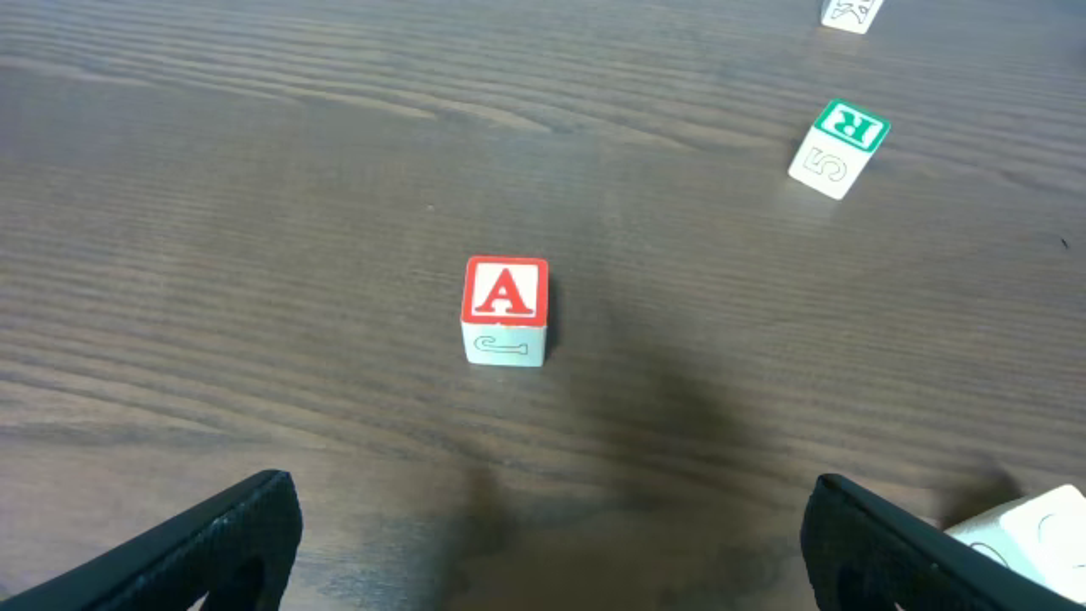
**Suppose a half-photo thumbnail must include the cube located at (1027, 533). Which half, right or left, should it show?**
Right

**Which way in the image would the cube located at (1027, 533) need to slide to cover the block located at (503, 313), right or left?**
Left

